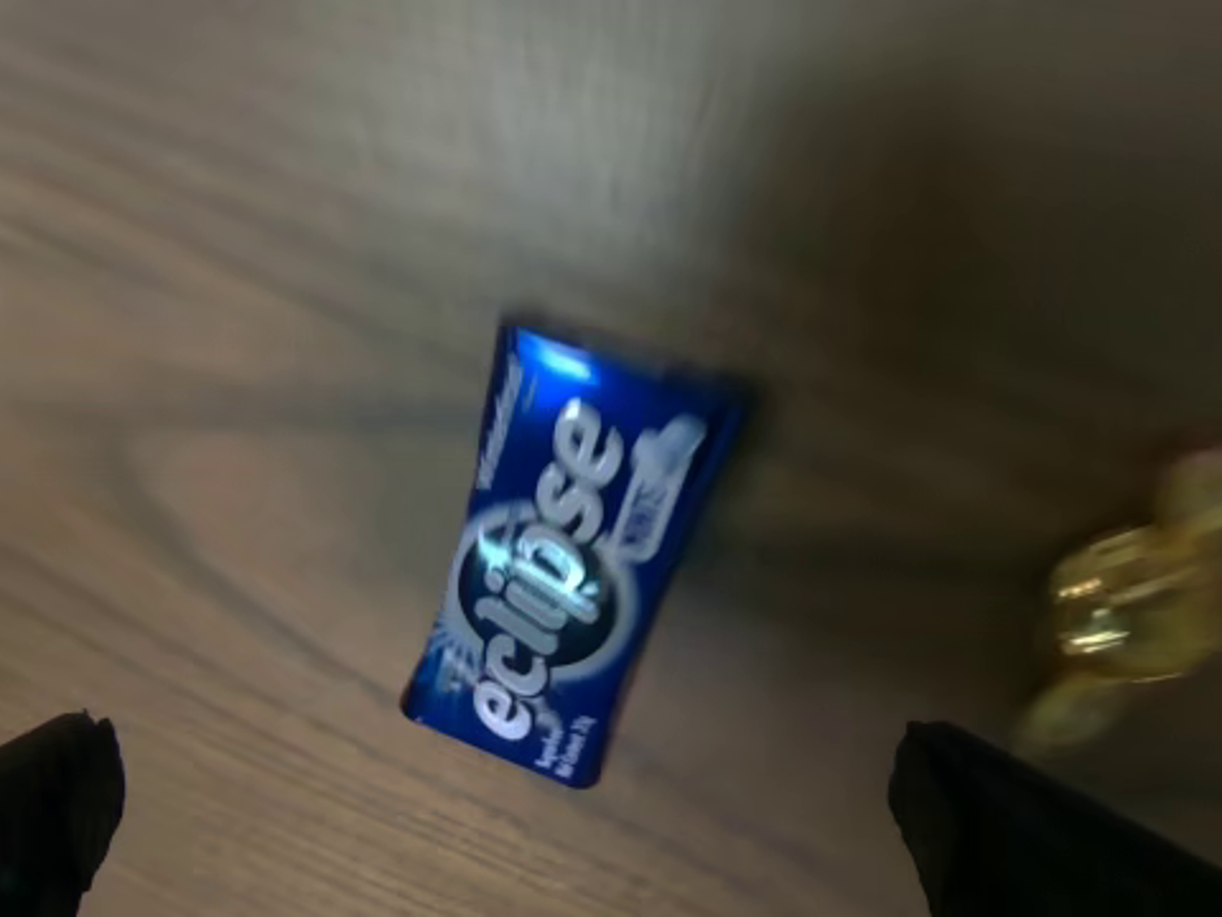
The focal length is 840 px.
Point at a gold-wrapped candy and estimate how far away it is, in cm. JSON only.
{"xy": [1136, 584], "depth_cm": 12.4}
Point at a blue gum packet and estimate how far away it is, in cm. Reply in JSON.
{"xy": [576, 584], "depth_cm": 13.2}
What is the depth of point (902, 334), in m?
0.131
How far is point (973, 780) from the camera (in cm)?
8.4
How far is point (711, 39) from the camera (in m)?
0.125
